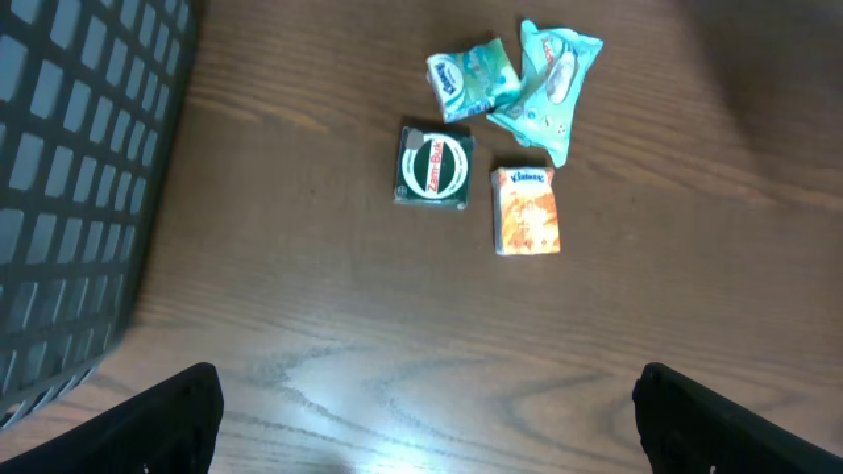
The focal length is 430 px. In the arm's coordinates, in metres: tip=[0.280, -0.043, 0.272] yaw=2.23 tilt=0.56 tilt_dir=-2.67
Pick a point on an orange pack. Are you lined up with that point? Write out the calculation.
Orange pack: at (524, 203)
Where the gripper would land: (387, 306)
Offset right in the image ≈ 0.112 m
Offset up in the image ≈ 0.087 m
Image right, in the arm's axes = (cos(yaw), sin(yaw)) = (cos(2.23), sin(2.23)) = (-0.612, 0.790)
Image up, in the arm's axes = (-sin(yaw), cos(yaw)) = (-0.790, -0.612)
Move = offset right × image right + offset up × image up = 0.112 × (-0.612, 0.790) + 0.087 × (-0.790, -0.612) = (-0.137, 0.035) m
Goal = tip + move = (0.280, -0.043) + (-0.137, 0.035) = (0.143, -0.008) m
Distance to move = √((-0.137)² + 0.035²) = 0.141 m
Lined up (within 0.02 m)? 0.141 ≥ 0.02, so no
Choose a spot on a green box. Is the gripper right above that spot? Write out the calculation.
Green box: at (437, 152)
Where the gripper would land: (387, 306)
Offset right in the image ≈ 0.040 m
Offset up in the image ≈ 0.131 m
Image right, in the arm's axes = (cos(yaw), sin(yaw)) = (cos(2.23), sin(2.23)) = (-0.612, 0.790)
Image up, in the arm's axes = (-sin(yaw), cos(yaw)) = (-0.790, -0.612)
Move = offset right × image right + offset up × image up = 0.040 × (-0.612, 0.790) + 0.131 × (-0.790, -0.612) = (-0.128, -0.049) m
Goal = tip + move = (0.280, -0.043) + (-0.128, -0.049) = (0.152, -0.092) m
Distance to move = √((-0.128)² + (-0.049)²) = 0.137 m
Lined up (within 0.02 m)? 0.137 ≥ 0.02, so no
